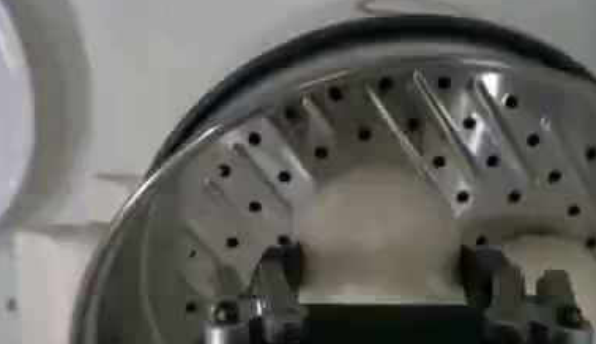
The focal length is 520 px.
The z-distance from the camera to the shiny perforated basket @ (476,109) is 25cm.
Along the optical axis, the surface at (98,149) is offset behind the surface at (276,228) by 15cm.
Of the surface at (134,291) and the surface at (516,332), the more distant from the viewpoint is the surface at (134,291).
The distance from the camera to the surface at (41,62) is 40cm.
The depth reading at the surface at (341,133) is 26cm.
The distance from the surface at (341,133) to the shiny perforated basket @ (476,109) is 7cm.
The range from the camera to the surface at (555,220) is 27cm.
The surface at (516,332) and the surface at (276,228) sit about 17cm from each other.
